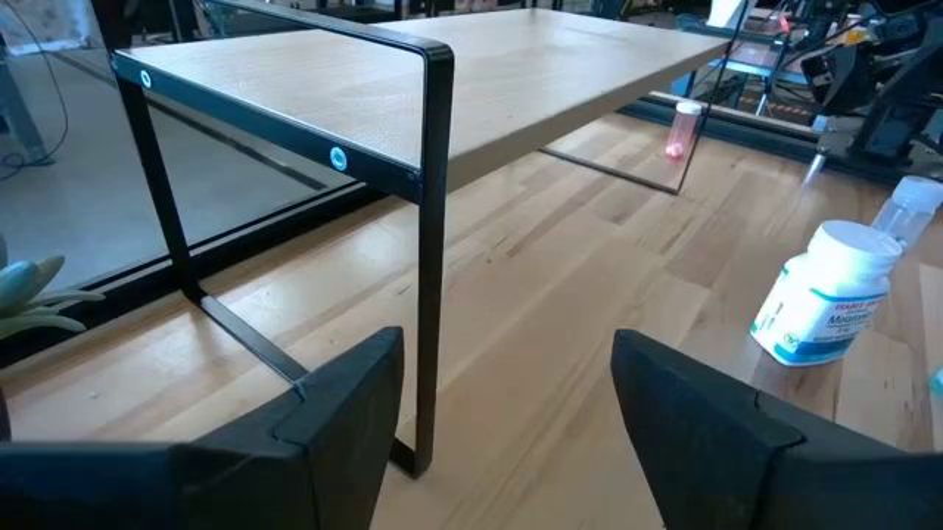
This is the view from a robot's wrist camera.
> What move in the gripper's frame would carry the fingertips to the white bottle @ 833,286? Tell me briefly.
It's 18.4 cm right, 4.1 cm down and 14.2 cm forward.
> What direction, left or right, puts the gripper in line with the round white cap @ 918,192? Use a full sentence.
With the gripper as reference, the round white cap @ 918,192 sits to the right.
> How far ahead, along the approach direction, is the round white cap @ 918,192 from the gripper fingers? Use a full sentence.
Looking down the gripper's axis, the fingertips are behind the round white cap @ 918,192 by 11.6 cm.
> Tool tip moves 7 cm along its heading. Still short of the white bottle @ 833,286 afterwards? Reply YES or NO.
YES
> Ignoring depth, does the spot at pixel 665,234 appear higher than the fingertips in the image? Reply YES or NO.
YES.
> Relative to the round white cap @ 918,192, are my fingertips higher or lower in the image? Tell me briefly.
In the image, the fingertips appear lower than the round white cap @ 918,192.
